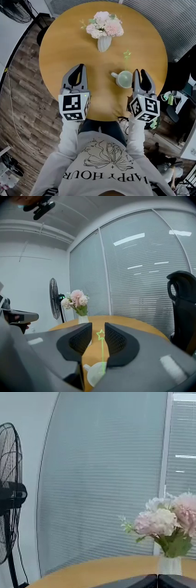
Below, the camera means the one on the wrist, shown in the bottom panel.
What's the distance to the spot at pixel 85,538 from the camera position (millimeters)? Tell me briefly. Depth: 1081 mm.
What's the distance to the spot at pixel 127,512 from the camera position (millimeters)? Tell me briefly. Depth: 910 mm.
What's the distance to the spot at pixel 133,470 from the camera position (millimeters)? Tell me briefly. Depth: 917 mm.
